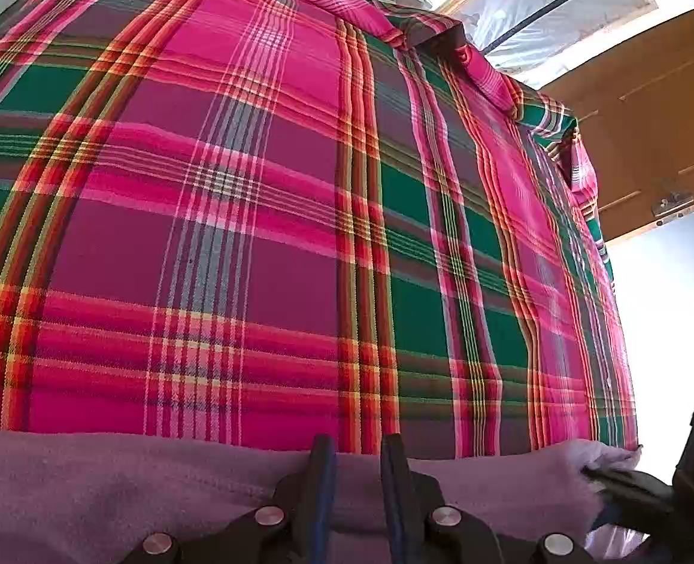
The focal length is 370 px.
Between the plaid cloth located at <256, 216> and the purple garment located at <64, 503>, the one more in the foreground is the purple garment.
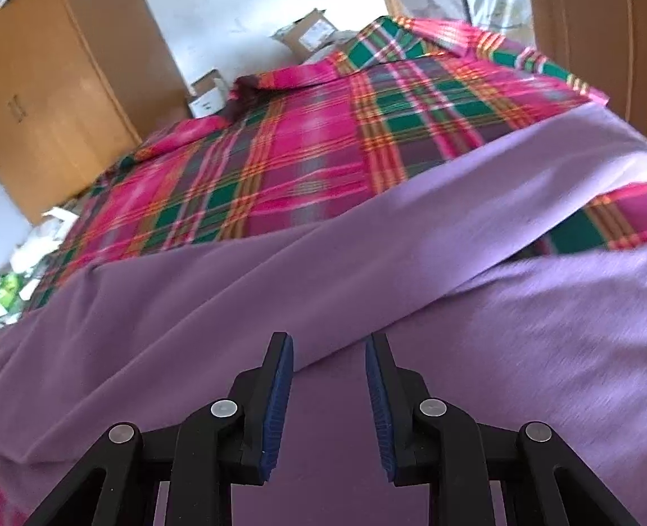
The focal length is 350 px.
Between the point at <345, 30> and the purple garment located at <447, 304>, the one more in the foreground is the purple garment located at <447, 304>.
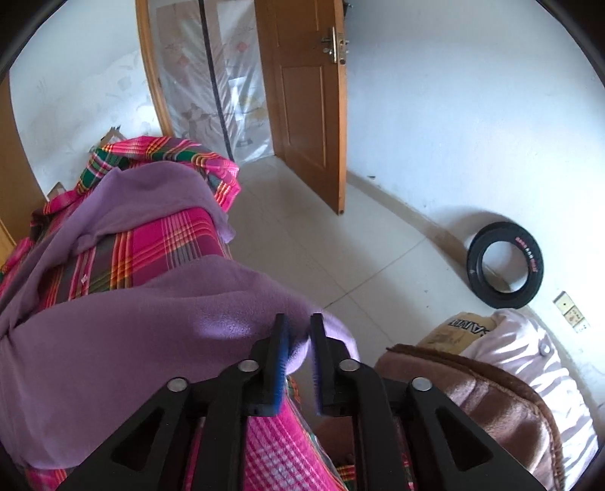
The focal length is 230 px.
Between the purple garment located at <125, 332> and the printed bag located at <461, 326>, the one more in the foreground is the purple garment.
